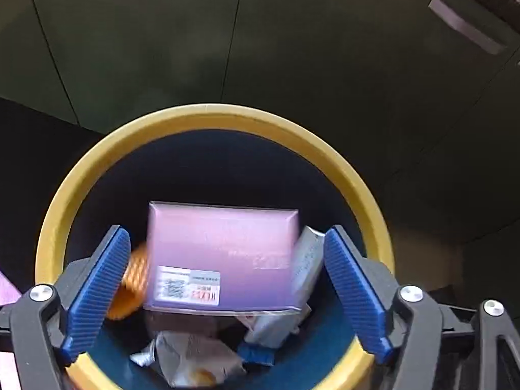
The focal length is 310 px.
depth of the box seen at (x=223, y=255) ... 16.8 cm
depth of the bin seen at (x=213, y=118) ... 23.3 cm
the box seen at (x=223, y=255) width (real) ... 8.0 cm
